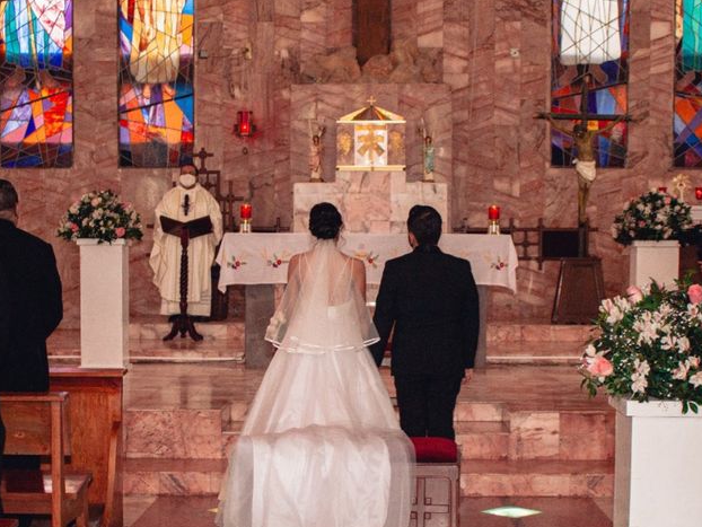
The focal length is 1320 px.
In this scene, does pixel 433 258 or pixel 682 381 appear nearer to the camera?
pixel 682 381

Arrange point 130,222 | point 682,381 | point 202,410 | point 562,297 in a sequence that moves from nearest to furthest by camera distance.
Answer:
1. point 682,381
2. point 202,410
3. point 130,222
4. point 562,297

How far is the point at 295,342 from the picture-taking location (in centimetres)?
689

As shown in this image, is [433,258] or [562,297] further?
[562,297]

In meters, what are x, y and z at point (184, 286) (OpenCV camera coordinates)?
(-1.74, 0.24, 13.83)

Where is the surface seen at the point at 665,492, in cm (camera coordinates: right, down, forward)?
(127, 92, 533)

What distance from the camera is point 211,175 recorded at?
16.2 m

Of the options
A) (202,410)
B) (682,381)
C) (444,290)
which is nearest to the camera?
(682,381)

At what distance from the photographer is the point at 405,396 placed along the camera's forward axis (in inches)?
271

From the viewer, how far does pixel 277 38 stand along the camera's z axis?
52.7ft

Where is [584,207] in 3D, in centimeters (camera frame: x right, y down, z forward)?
(265, -64, 1504)

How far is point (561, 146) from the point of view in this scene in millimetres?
16311

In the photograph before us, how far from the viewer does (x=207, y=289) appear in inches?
572

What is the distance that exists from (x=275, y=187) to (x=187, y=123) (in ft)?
4.71

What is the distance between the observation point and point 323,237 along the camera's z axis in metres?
6.97

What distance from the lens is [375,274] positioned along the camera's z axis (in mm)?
11234

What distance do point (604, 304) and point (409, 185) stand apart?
7.76m

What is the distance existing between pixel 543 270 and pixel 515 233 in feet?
1.87

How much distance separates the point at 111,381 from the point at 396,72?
8905mm

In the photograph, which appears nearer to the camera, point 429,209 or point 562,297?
point 429,209

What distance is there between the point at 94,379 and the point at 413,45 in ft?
30.6

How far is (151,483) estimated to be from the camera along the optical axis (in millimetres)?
8672

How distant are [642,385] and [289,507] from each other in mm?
1956
